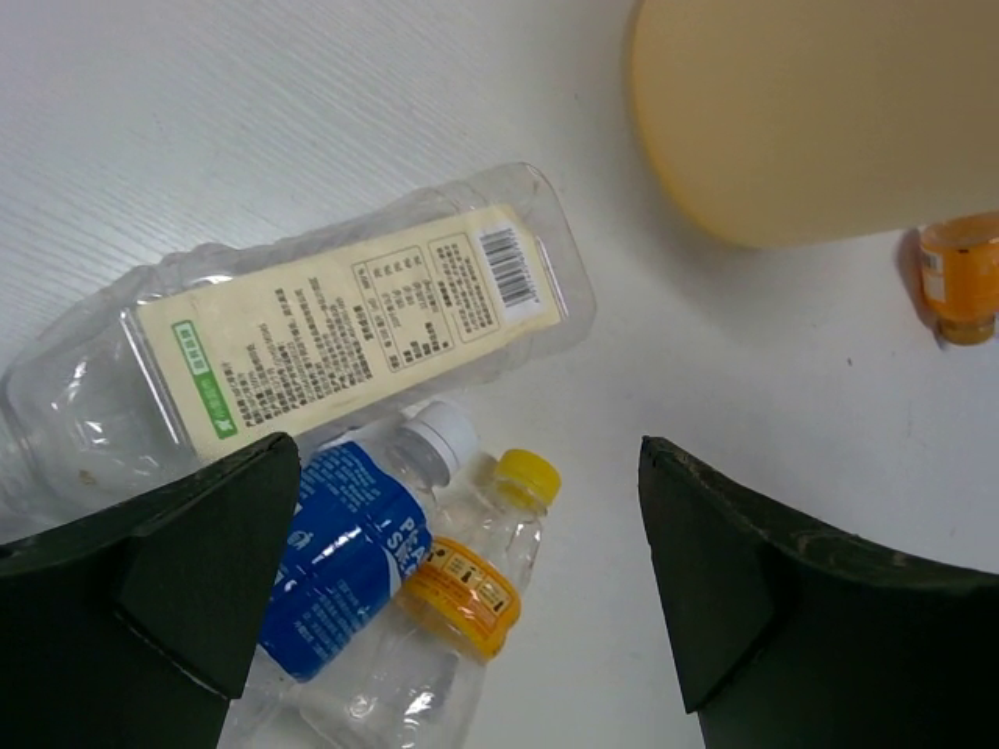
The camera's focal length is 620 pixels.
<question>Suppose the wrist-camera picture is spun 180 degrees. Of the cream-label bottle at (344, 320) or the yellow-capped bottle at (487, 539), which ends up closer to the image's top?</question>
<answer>the yellow-capped bottle</answer>
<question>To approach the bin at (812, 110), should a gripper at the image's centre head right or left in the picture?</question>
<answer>right</answer>
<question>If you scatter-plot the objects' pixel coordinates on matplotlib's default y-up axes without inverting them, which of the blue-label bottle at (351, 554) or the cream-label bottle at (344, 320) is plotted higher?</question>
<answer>the blue-label bottle</answer>
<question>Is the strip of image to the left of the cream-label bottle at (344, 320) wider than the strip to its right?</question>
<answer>no</answer>
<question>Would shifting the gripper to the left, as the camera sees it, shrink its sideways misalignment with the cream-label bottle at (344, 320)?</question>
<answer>yes</answer>
